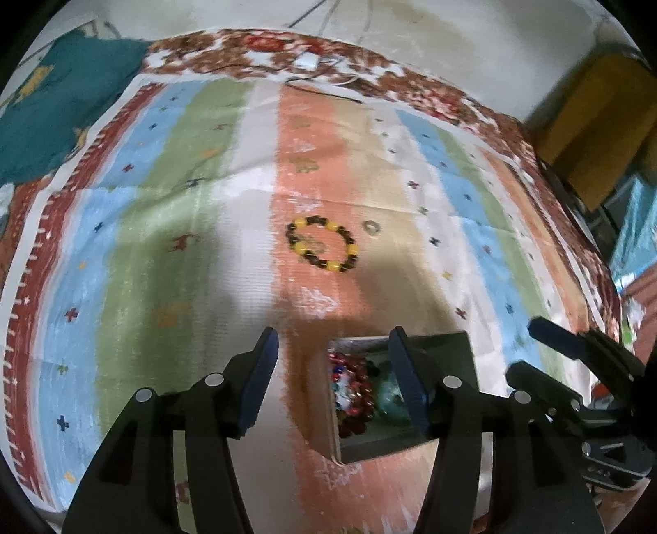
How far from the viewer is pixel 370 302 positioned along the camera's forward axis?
27.1 cm

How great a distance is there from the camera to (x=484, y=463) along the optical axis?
18.9 cm

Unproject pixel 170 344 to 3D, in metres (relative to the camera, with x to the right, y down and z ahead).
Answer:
(-0.142, 0.064, 0.182)

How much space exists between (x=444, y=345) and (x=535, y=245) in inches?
20.14

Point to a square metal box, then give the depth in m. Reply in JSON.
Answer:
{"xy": [447, 349], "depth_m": 0.223}

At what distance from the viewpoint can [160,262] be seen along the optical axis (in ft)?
0.707

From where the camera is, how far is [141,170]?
25.8cm

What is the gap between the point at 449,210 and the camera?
0.399 metres

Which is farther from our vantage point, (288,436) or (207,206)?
(207,206)

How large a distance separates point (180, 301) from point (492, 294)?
418mm

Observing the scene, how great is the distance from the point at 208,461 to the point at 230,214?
10.52 inches

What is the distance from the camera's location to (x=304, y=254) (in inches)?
10.73

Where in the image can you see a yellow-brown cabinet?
[595, 123]

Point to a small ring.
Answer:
[371,227]

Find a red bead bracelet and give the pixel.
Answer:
[354,386]

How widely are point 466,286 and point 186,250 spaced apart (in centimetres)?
36.1

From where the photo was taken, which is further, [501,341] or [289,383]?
[501,341]

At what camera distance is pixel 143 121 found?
0.994ft

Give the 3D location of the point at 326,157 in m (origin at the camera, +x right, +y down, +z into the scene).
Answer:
(-0.010, -0.175, 0.362)

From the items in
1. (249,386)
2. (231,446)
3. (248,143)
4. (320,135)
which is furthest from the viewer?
(320,135)

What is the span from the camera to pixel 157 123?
0.309m
